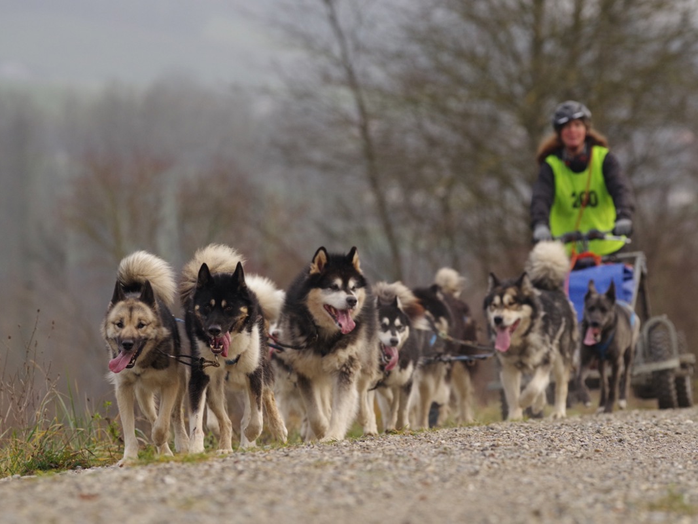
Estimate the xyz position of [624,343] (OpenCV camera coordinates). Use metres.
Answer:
(2.77, 0.82, 19.99)

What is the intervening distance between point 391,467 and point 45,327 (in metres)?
43.9

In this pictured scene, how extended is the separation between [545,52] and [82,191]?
1038 inches

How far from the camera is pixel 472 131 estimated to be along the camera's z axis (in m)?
38.3

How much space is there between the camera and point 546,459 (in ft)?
36.5

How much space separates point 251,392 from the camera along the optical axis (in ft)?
46.2

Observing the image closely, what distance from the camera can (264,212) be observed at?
2126 inches

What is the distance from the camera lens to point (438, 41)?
37.6 metres

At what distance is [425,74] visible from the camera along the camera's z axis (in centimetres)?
3806

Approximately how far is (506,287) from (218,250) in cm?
425

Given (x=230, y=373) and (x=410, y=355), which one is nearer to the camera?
(x=230, y=373)

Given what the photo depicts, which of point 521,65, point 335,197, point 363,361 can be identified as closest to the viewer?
point 363,361

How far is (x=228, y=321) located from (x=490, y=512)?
535cm

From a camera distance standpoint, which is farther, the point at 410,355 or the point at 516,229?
the point at 516,229

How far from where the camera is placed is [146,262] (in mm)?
14233

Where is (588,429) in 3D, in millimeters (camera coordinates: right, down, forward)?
(1746, 1219, 14508)

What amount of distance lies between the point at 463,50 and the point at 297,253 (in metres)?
10.2

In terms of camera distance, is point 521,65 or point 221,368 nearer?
point 221,368

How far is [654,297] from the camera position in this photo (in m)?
45.6

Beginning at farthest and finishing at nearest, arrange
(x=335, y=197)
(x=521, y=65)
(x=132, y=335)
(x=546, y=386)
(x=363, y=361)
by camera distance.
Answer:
(x=335, y=197) > (x=521, y=65) > (x=546, y=386) > (x=363, y=361) > (x=132, y=335)

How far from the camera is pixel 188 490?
8566mm

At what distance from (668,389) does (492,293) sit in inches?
157

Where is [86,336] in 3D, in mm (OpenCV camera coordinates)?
(-7574, 2157, 57378)
